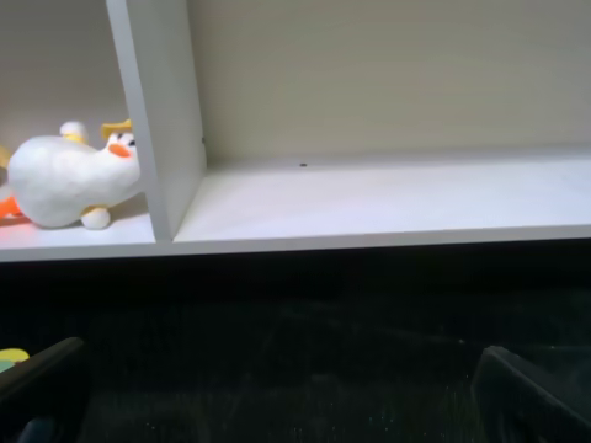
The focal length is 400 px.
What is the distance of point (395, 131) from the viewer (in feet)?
1.499

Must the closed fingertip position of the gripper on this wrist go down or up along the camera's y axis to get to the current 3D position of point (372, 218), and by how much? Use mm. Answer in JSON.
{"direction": "up", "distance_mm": 34}

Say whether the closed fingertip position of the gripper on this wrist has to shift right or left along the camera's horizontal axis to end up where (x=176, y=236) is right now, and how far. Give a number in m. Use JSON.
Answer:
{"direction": "left", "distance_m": 0.091}

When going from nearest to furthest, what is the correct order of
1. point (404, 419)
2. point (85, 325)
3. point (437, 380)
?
point (404, 419), point (437, 380), point (85, 325)

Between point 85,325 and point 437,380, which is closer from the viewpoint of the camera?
point 437,380

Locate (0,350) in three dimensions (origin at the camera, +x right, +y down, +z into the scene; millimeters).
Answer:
(-254, 111, 336)

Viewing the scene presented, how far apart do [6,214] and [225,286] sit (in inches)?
8.04

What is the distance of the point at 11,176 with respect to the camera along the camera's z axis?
1.041ft

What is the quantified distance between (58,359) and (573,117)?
53.8cm

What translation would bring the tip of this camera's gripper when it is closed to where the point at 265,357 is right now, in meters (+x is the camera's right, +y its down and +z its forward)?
(-0.022, 0.077, 0.222)

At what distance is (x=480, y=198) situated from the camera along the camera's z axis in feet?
1.168

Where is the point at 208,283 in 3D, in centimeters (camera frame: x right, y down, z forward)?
(-8.9, 6.4, 41.1)

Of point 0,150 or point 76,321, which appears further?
point 0,150

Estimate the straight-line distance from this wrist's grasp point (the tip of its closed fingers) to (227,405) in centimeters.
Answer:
21.4

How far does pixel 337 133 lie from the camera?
17.97 inches

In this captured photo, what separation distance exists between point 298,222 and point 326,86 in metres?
0.180

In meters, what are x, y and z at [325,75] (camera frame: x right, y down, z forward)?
(0.032, -0.154, 0.427)

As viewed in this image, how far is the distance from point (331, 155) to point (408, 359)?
0.798 ft

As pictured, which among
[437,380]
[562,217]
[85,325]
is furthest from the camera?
[85,325]

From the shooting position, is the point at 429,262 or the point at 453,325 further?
the point at 429,262

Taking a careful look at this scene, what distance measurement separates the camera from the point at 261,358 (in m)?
0.321

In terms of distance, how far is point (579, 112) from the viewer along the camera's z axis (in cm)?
45.4

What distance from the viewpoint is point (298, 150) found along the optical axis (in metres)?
0.464

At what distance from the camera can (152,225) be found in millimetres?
305

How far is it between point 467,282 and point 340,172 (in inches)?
6.48

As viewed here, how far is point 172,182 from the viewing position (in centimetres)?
32.1

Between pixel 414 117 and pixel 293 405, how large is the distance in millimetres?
325
